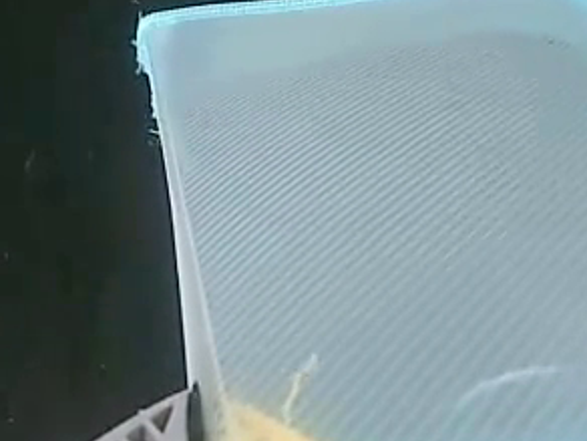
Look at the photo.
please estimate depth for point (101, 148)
27.1 centimetres.

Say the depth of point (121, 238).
26.8 centimetres.

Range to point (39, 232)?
26.8 centimetres.

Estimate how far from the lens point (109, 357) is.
26.5 centimetres.

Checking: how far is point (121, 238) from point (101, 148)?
2.7 centimetres.

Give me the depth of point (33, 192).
26.9 centimetres.

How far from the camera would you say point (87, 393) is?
26.4 centimetres.

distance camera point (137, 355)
26.5 centimetres.

